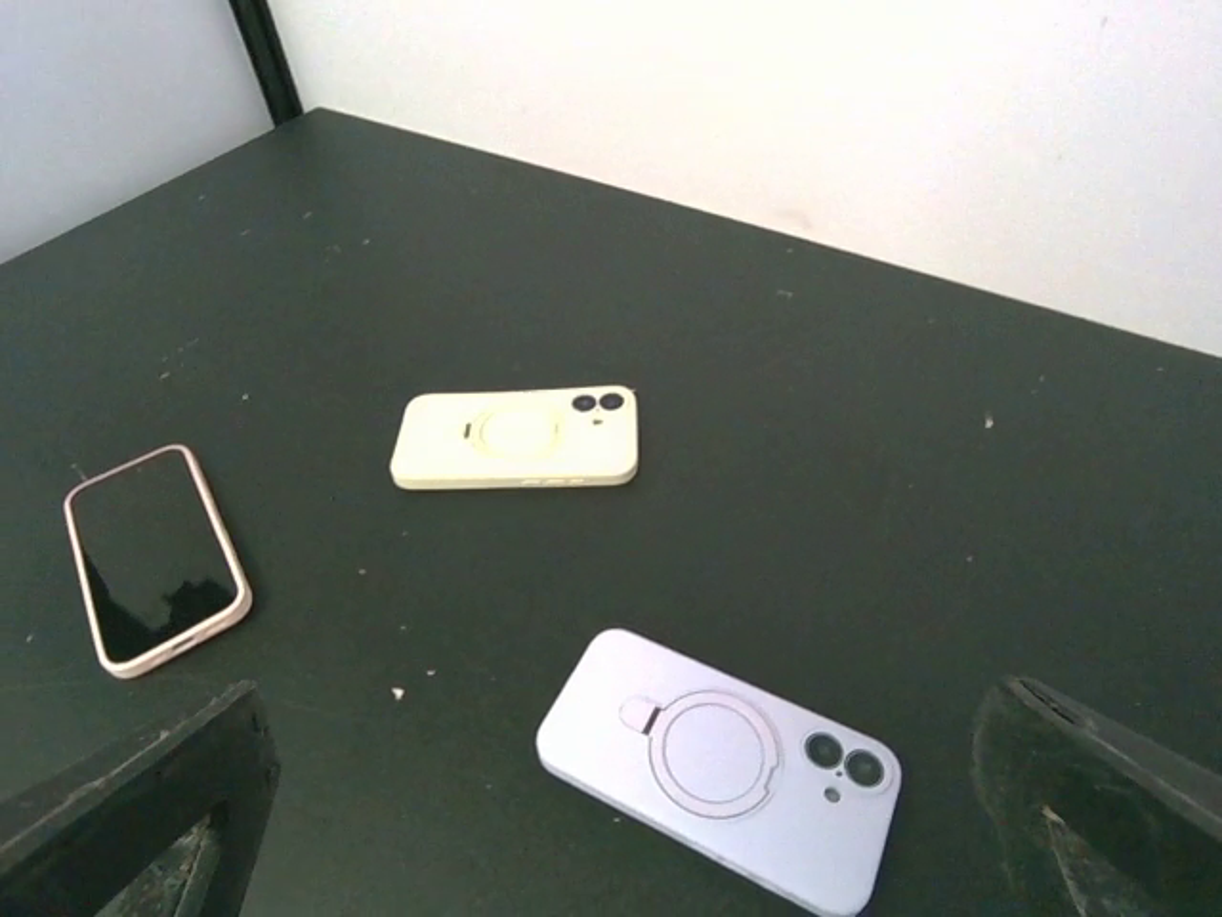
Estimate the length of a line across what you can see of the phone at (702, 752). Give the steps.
True size: about 15.0 cm
Edge pixels: (567, 682), (882, 846)
Size in pixels = sqrt((882 - 567)^2 + (846 - 682)^2) = 355 px
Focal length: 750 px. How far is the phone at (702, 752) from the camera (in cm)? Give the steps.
Distance from the camera = focal length * true size / size in pixels = 750 * 15.0 / 355 = 31.7 cm
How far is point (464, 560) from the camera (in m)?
0.417
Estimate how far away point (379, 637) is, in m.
0.387
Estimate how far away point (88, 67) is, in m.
0.717
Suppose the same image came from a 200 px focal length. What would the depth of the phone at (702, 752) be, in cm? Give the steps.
Distance from the camera = focal length * true size / size in pixels = 200 * 15.0 / 355 = 8.5 cm
